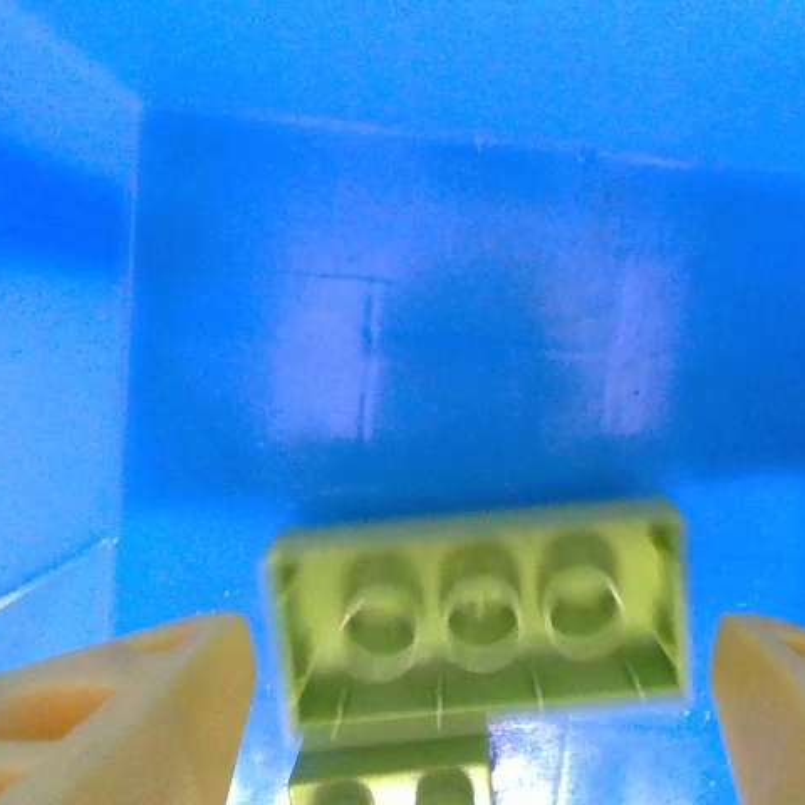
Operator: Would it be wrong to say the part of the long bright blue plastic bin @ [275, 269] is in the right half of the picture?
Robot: Yes.
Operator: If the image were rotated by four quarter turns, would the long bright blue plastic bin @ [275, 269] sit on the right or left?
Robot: Left.
